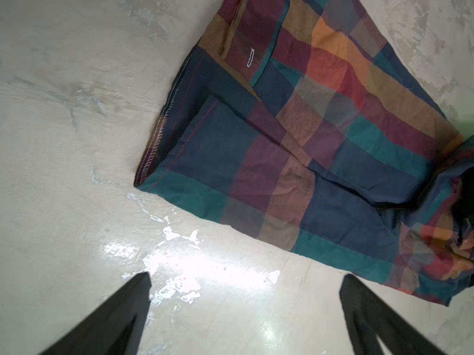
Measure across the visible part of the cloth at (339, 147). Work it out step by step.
Physical size ≈ 29.3 cm
Edge pixels: (299, 254), (382, 37)
Size in the image = sqrt((382 - 299)^2 + (254 - 37)^2) = 232 px
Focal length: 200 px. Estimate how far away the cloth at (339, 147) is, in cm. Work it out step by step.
Depth = focal length * physical size / size in the image = 200 * 29.3 / 232 = 25.3 cm
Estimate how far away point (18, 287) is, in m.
0.177
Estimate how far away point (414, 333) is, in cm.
6.3
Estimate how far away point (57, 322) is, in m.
0.189
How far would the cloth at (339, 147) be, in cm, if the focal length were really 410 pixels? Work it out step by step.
Depth = focal length * physical size / size in the image = 410 * 29.3 / 232 = 51.8 cm
